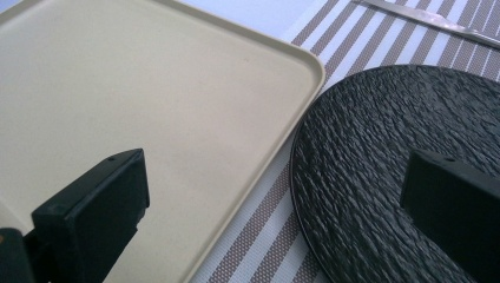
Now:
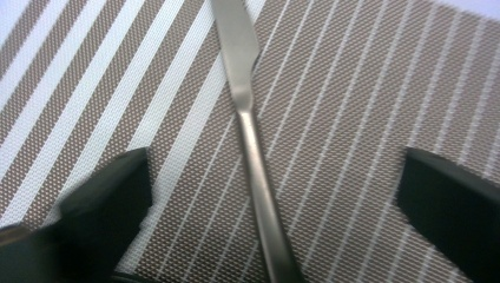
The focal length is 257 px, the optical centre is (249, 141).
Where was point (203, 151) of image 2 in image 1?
[451, 48]
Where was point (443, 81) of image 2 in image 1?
out of view
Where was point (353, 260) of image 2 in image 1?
out of view
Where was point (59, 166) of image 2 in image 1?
[369, 45]
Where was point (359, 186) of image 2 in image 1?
out of view
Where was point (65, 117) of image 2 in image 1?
[368, 28]
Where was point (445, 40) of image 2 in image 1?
out of view
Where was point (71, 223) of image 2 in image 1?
on the gripper
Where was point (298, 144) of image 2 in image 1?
out of view
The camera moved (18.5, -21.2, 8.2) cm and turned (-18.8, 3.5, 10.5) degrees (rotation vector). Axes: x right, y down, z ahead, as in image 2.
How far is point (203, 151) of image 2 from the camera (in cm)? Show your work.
Match in image 1: (451, 48)
Lens distortion: small
Corrected for the turn = (451, 48) rotated by (18.8, -3.5, -10.5) degrees = (437, -101)
Shift in y = -101 - 151 = -252 px
Pixels from centre = -101 - 141 = -242 px
Depth = (focal length * move down - pixels from centre * move ahead) / shift = (257 * (-21.2) - (-242) * 8.2) / (-252) = (-5448.4 - (-1984.4)) / (-252) = -3464 / (-252) = 13.7 cm
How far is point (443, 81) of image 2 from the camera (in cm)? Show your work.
Match in image 1: out of view, so can't triangulate
Depth by eye: about 13.6 cm
